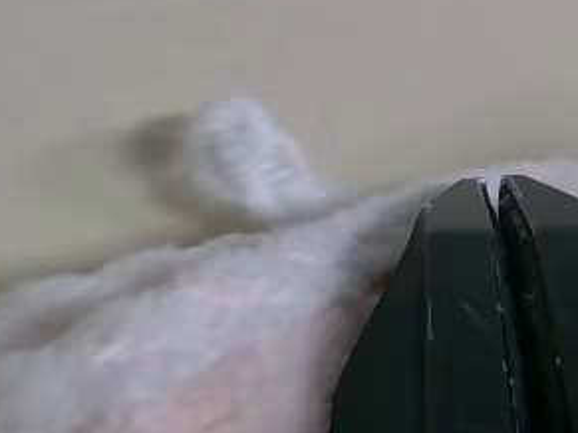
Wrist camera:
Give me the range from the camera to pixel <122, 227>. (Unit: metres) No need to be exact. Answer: 0.11 meters
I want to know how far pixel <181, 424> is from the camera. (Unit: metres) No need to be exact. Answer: 0.07 meters
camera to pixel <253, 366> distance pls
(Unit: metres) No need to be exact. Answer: 0.07 meters
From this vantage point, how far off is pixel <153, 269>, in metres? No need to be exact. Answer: 0.08 meters
